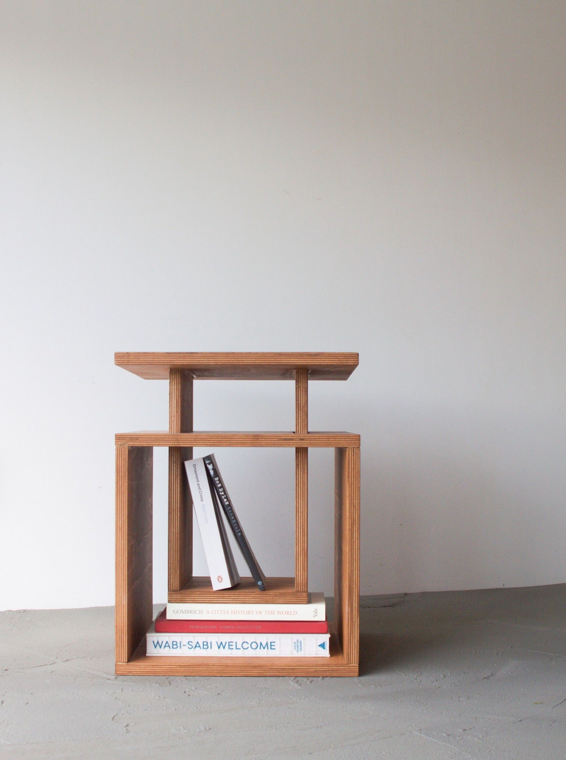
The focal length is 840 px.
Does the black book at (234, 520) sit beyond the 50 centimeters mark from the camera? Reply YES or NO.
YES
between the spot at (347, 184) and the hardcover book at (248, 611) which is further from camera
The spot at (347, 184), by depth.
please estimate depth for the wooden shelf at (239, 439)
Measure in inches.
The camera is 43.3 inches from the wooden shelf at (239, 439).
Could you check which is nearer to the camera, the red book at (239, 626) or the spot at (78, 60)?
Looks like the red book at (239, 626).
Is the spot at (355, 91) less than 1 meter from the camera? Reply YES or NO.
NO
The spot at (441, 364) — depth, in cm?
I'd say 152.7 centimeters.
